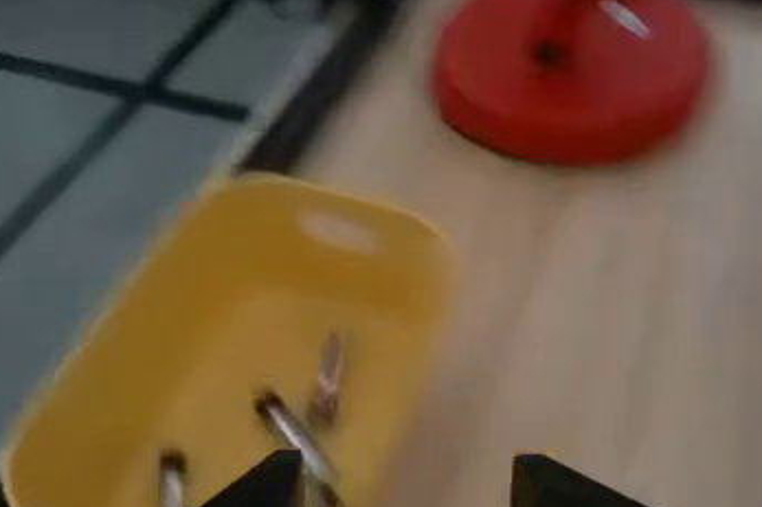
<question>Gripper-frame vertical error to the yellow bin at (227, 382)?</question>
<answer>Down 2.0in.</answer>
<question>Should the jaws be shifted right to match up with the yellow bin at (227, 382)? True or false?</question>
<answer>False.</answer>
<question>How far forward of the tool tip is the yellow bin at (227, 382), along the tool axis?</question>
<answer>Roughly 6.5in.</answer>
